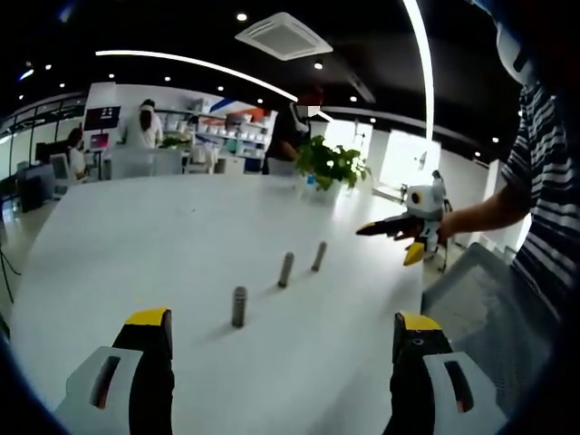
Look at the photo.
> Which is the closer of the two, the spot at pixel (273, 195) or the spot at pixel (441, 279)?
spot at pixel (441, 279)
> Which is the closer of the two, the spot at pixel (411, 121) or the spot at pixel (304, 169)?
spot at pixel (304, 169)
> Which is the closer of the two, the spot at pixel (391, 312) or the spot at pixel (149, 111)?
spot at pixel (391, 312)
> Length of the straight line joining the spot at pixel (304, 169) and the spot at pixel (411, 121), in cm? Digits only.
459.8
